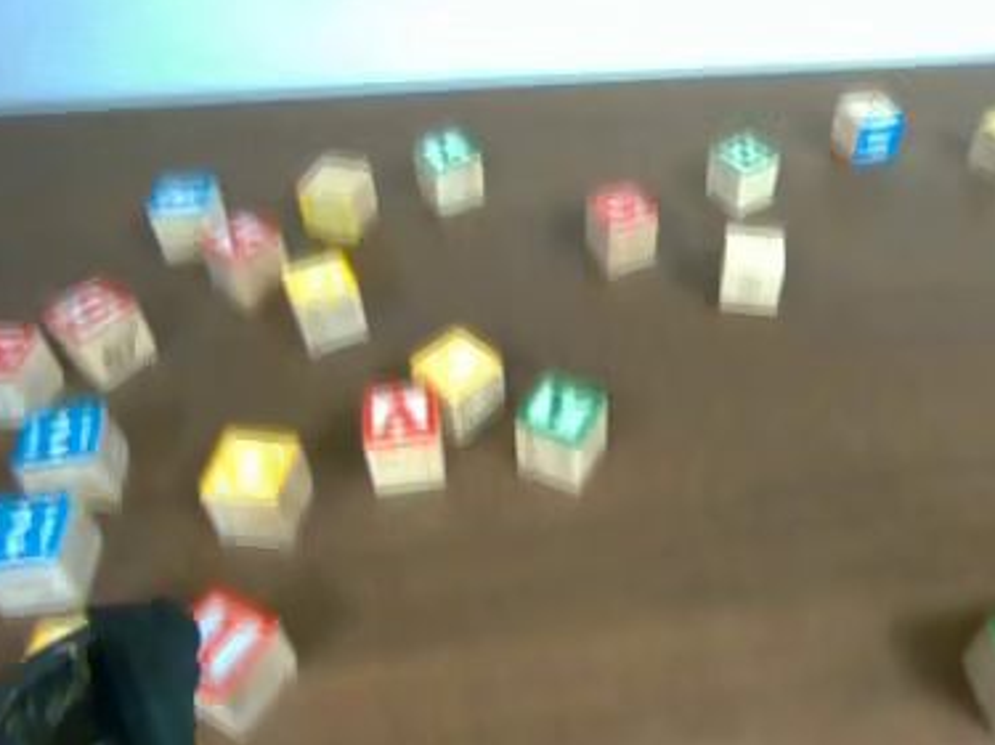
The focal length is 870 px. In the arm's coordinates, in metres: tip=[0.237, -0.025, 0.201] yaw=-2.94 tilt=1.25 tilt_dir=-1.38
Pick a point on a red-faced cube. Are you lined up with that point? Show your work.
Red-faced cube: pixel (1, 375)
Spot straight below the gripper: below the picture
Gap right in the picture: about -0.256 m
Gap up in the picture: about 0.202 m
Picture right, in the arm's axes = (cos(yaw), sin(yaw)) = (cos(-2.94), sin(-2.94)) = (-0.980, -0.200)
Picture up, in the arm's axes = (-sin(yaw), cos(yaw)) = (0.200, -0.980)
Move = gap right * picture right + gap up * picture up = -0.256 * (-0.980, -0.200) + 0.202 * (0.200, -0.980) = (0.291, -0.147) m
New position = tip + move = (0.237, -0.025) + (0.291, -0.147) = (0.528, -0.172) m
Length of the move = sqrt(0.291^2 + (-0.147)^2) = 0.326 m
Lined up (within 0.02 m)? 0.326 >= 0.02, so no
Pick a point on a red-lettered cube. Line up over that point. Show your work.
Red-lettered cube: pixel (401, 414)
Spot straight below the gripper: below the picture
Gap right in the picture: about -0.082 m
Gap up in the picture: about 0.186 m
Picture right, in the arm's axes = (cos(yaw), sin(yaw)) = (cos(-2.94), sin(-2.94)) = (-0.980, -0.200)
Picture up, in the arm's axes = (-sin(yaw), cos(yaw)) = (0.200, -0.980)
Move = gap right * picture right + gap up * picture up = -0.082 * (-0.980, -0.200) + 0.186 * (0.200, -0.980) = (0.118, -0.166) m
New position = tip + move = (0.237, -0.025) + (0.118, -0.166) = (0.355, -0.191) m
Length of the move = sqrt(0.118^2 + (-0.166)^2) = 0.204 m
Already lined up (within 0.02 m)? 0.204 >= 0.02, so no
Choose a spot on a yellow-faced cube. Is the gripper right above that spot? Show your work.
Yellow-faced cube: pixel (455, 364)
Spot straight below the gripper: below the picture
Gap right in the picture: about -0.065 m
Gap up in the picture: about 0.217 m
Picture right, in the arm's axes = (cos(yaw), sin(yaw)) = (cos(-2.94), sin(-2.94)) = (-0.980, -0.200)
Picture up, in the arm's axes = (-sin(yaw), cos(yaw)) = (0.200, -0.980)
Move = gap right * picture right + gap up * picture up = -0.065 * (-0.980, -0.200) + 0.217 * (0.200, -0.980) = (0.107, -0.200) m
New position = tip + move = (0.237, -0.025) + (0.107, -0.200) = (0.344, -0.225) m
Length of the move = sqrt(0.107^2 + (-0.200)^2) = 0.227 m
Lined up (within 0.02 m)? 0.227 >= 0.02, so no
